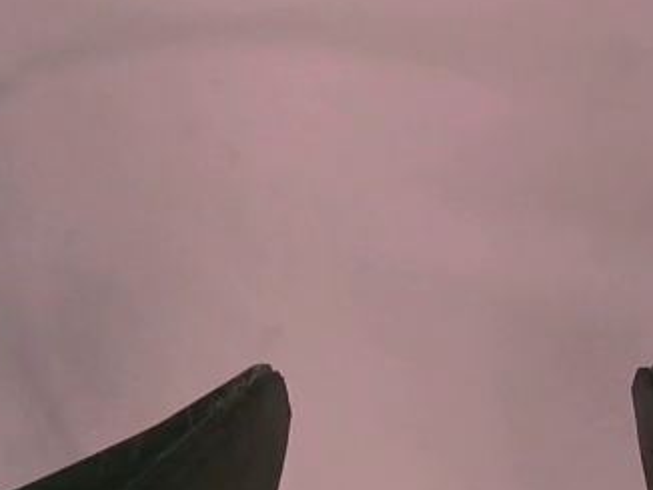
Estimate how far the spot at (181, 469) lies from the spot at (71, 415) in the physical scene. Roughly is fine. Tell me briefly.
Just about 37 cm.
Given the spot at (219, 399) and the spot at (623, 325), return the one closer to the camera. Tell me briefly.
The spot at (219, 399) is nearer the lens.
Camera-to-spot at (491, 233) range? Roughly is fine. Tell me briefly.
It's 30 cm away.
